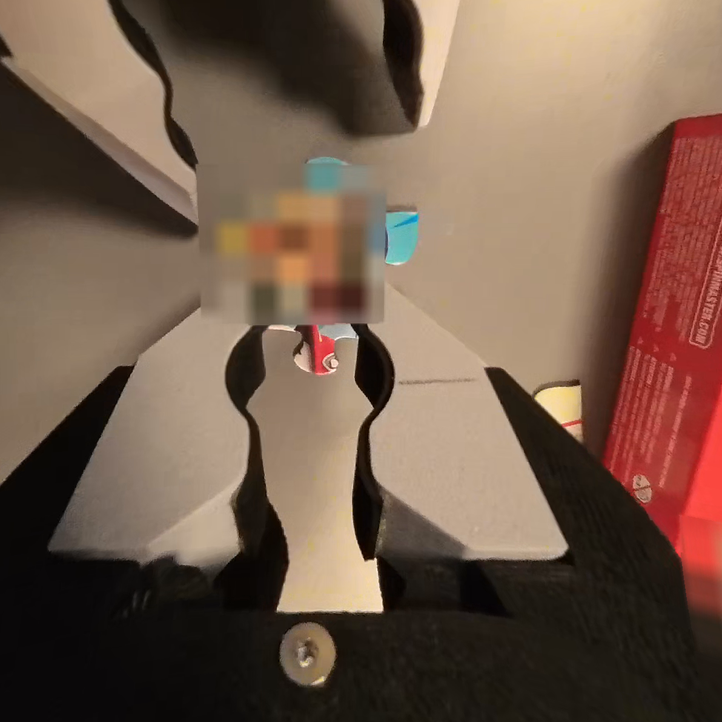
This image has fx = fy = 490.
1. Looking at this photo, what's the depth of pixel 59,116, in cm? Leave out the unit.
12.5
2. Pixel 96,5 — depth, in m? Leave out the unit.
0.070
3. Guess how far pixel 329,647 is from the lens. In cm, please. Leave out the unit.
5.4
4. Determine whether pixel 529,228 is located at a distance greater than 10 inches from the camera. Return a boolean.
false
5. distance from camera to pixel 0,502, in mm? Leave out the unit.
67
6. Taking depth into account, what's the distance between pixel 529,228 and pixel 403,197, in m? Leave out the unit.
0.042
